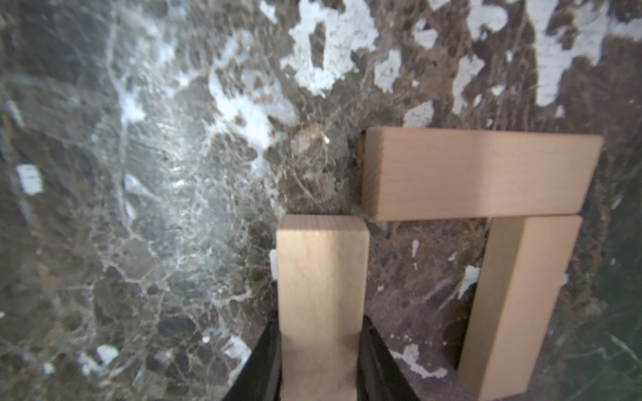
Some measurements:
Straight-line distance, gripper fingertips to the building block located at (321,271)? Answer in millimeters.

I'd put it at 35 mm.

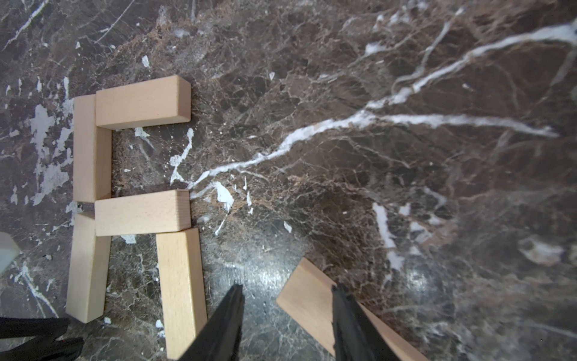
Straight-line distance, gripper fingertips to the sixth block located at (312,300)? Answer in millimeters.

I'd put it at 35 mm.

